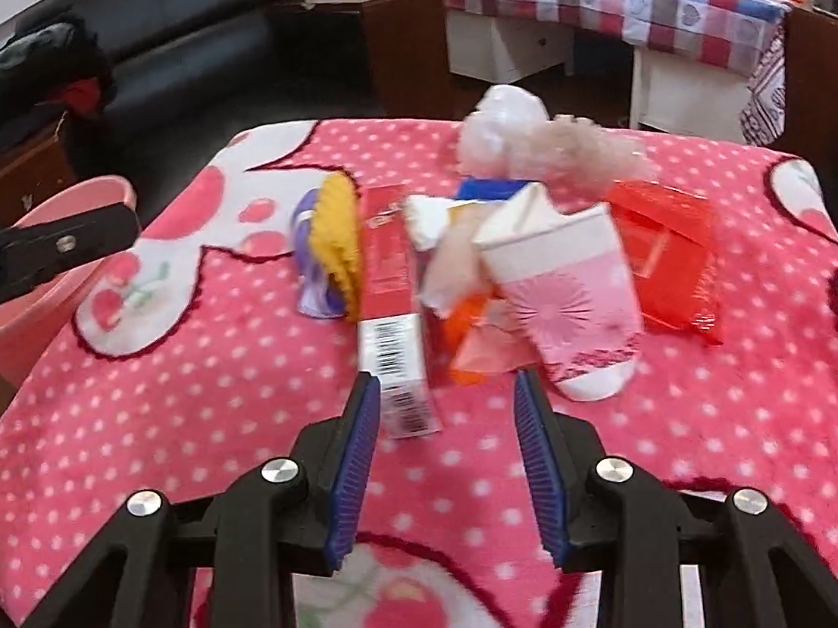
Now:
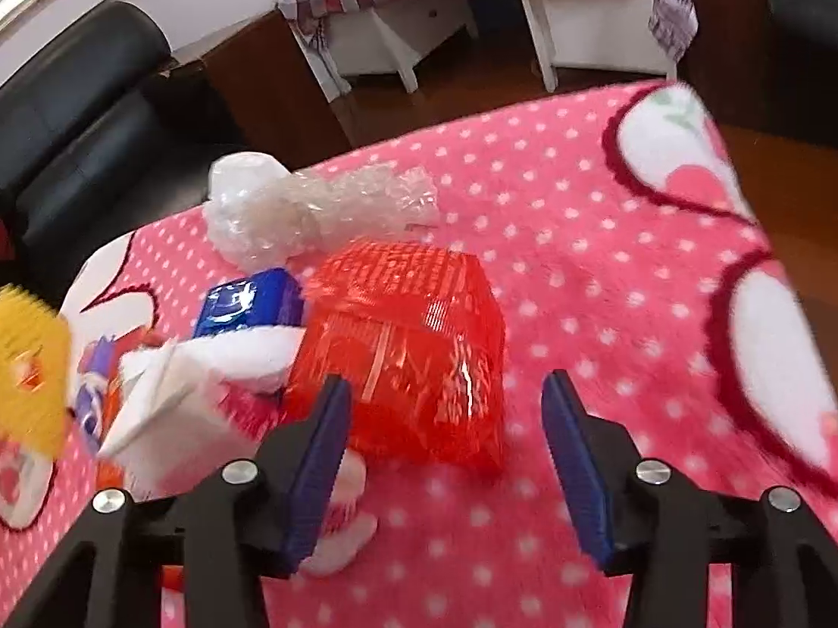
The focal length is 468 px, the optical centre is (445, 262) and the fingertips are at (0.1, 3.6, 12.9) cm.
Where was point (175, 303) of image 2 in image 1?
[383, 188]
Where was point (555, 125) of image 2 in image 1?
[731, 158]
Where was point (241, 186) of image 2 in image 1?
[514, 112]
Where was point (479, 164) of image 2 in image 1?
[681, 166]
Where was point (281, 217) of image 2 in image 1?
[558, 144]
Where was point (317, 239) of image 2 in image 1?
[577, 172]
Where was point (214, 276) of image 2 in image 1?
[432, 177]
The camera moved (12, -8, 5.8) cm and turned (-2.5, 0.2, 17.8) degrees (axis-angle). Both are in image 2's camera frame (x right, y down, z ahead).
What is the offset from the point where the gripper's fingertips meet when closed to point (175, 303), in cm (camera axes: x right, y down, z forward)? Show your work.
Match in image 1: (383, 188)
Lens distortion: too large to triangulate
Depth by eye ≈ 27.6 cm
Right of the camera ≈ -18.2 cm
Down from the camera ≈ 2.7 cm
From the fingertips = (right, down, depth) - fingertips = (-18.2, 2.7, 27.6) - (0.1, 3.6, 12.9) = (-18.3, -0.9, 14.7) cm
If I closed now, would that point be between the fingertips? no
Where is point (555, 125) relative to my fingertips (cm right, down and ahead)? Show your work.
Match in image 1: (731, 158)
Lens distortion: too large to triangulate
Depth by eye ≈ 23.7 cm
Right of the camera ≈ 5.8 cm
Down from the camera ≈ -7.3 cm
From the fingertips = (right, down, depth) - fingertips = (5.8, -7.3, 23.7) - (0.1, 3.6, 12.9) = (5.7, -10.9, 10.8) cm
If I closed now, would that point be between the fingertips? no
